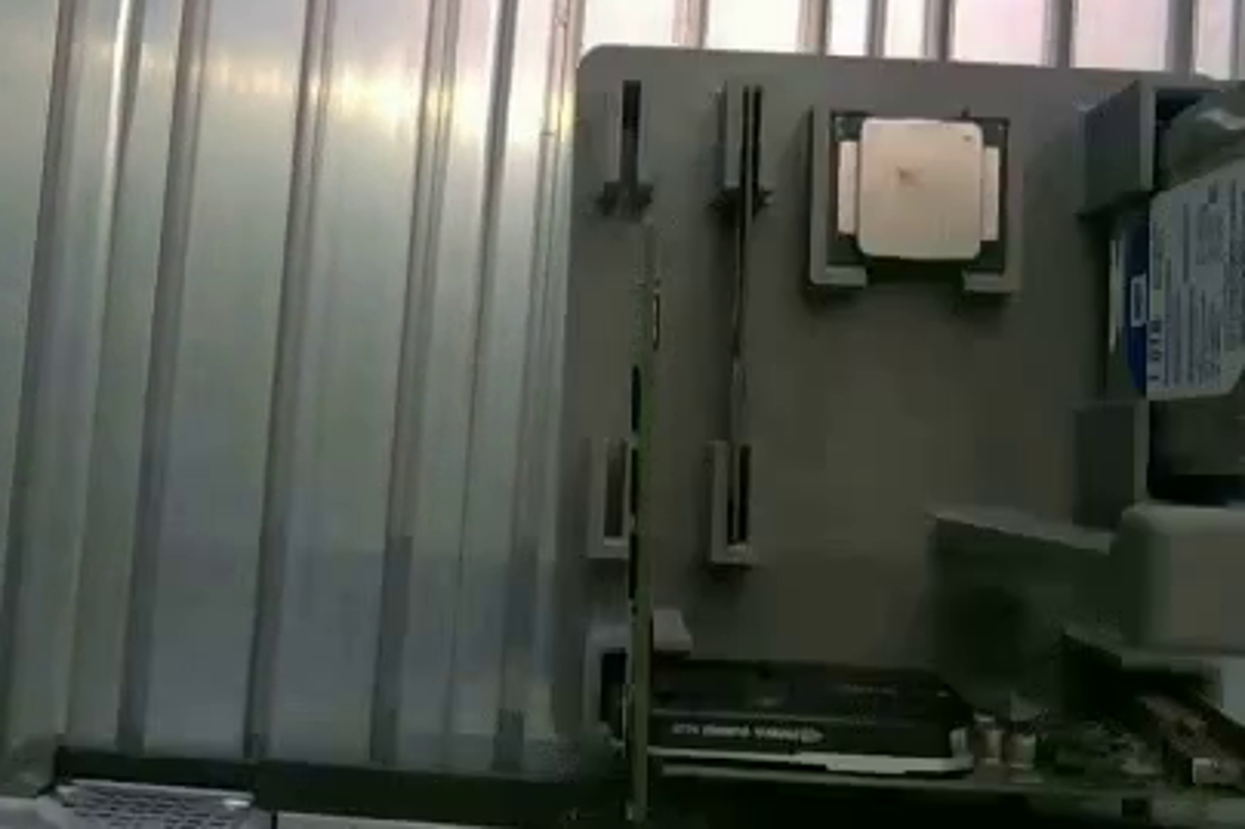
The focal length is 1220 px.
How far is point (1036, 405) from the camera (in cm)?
37.9
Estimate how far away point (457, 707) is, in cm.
37.7
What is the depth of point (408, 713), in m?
0.377
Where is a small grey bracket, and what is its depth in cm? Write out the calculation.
Position in the image: (734, 550)
Edge pixels: (731, 442), (731, 565)
Size in pixels = 565 - 442 = 123 px
True size: about 3.6 cm
Depth = focal length * true size / size in pixels = 1220 * 3.6 / 123 = 35.7 cm
